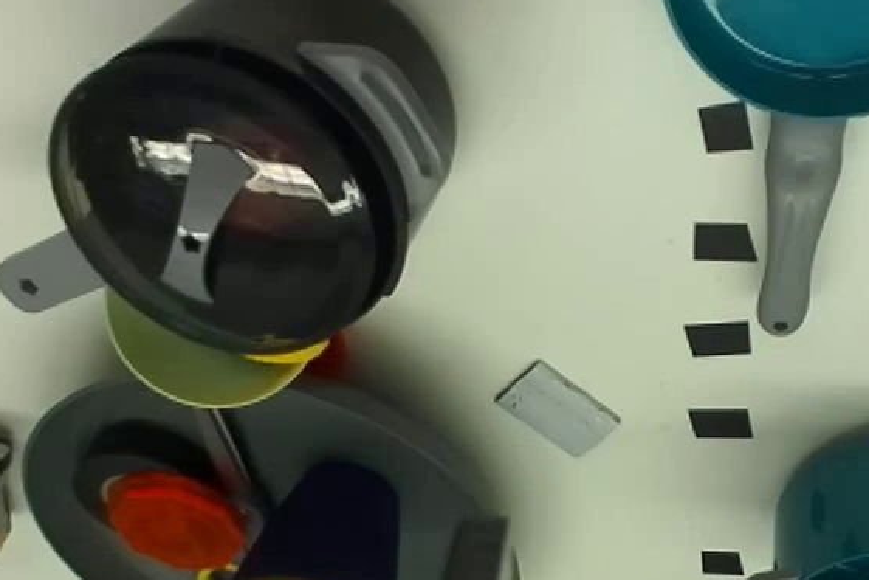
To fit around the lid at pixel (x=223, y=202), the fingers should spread 11.0 cm.
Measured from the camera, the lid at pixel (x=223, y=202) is 36.5 cm away.
